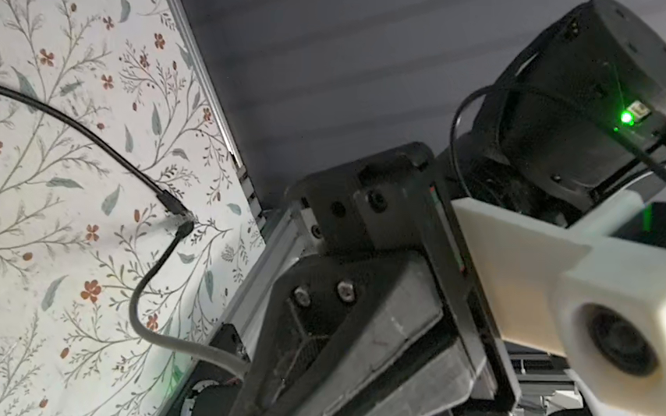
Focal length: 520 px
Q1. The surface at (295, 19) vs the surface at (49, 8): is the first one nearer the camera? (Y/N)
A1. N

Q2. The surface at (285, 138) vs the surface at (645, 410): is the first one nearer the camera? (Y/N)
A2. N

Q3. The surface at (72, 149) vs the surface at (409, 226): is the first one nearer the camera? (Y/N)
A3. N

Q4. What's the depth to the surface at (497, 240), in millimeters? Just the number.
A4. 165

